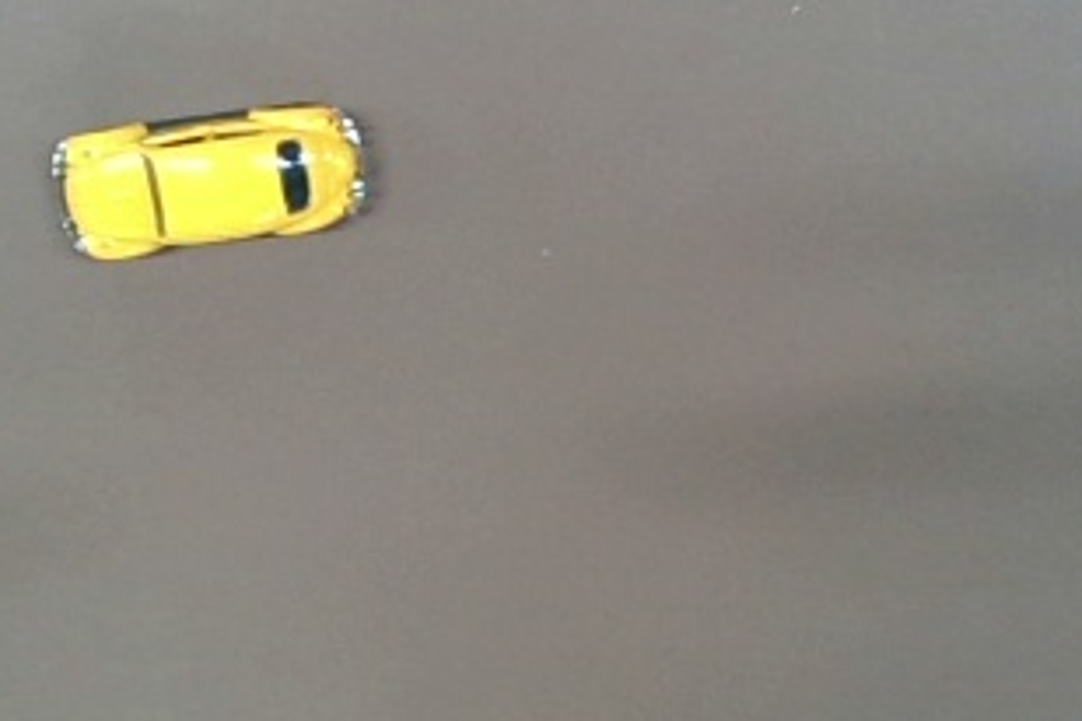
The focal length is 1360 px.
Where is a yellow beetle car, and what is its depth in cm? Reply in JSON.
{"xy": [152, 187], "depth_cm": 47.9}
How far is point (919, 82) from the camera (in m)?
0.501
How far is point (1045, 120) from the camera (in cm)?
50.5
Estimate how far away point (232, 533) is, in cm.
54.3
